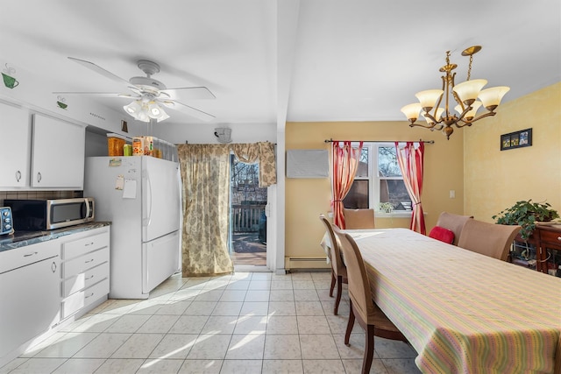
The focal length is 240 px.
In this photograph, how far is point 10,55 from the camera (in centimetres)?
195

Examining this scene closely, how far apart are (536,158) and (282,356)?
343 cm

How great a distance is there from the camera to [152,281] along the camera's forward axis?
3031 mm

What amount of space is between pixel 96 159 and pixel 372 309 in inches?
131

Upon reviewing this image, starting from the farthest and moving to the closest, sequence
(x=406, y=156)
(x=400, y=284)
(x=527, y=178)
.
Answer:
(x=406, y=156) → (x=527, y=178) → (x=400, y=284)

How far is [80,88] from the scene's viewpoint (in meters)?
2.56

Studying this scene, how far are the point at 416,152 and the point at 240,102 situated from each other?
9.03ft

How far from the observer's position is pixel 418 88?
2645mm

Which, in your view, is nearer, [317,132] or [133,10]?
[133,10]

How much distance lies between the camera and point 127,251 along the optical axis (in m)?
2.89

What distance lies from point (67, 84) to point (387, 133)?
411 cm

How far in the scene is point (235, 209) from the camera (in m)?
3.99

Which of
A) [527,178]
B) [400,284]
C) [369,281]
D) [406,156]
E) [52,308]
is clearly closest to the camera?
[400,284]

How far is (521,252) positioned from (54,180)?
5.01m

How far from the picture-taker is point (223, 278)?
142 inches

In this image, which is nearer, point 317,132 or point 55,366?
point 55,366

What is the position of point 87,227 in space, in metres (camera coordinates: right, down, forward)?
(-2.03, 0.42, 2.54)

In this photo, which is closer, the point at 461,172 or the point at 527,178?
the point at 527,178

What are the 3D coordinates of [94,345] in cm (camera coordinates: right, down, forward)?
(-159, 136, 207)

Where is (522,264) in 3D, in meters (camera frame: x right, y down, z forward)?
(2.62, 0.84, 2.61)

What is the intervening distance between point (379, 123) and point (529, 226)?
7.19 ft

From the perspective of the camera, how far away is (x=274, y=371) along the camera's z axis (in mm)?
1773

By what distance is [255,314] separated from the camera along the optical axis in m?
2.58
